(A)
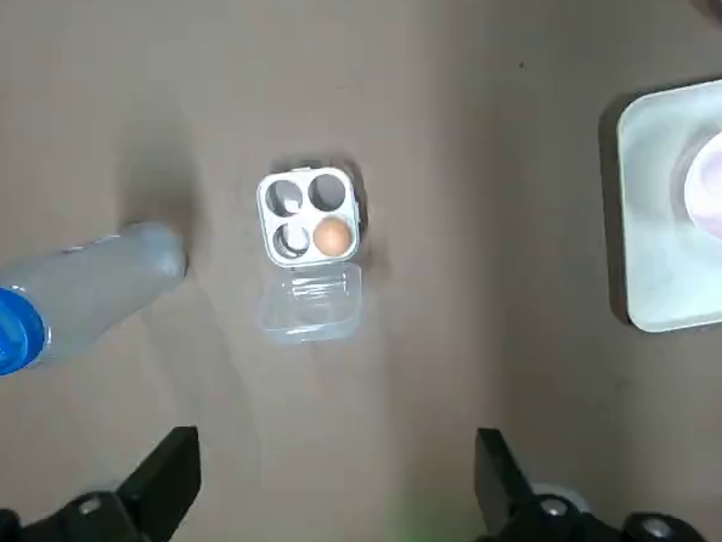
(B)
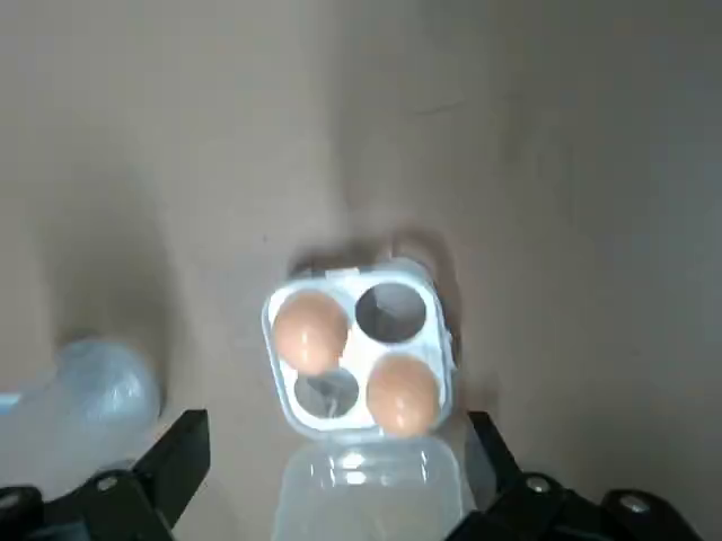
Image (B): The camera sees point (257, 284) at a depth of 28.5 cm.
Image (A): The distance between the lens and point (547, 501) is 9.4 cm.
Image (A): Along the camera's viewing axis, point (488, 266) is 54.4 cm out.
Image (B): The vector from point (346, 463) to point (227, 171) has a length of 19.9 cm.
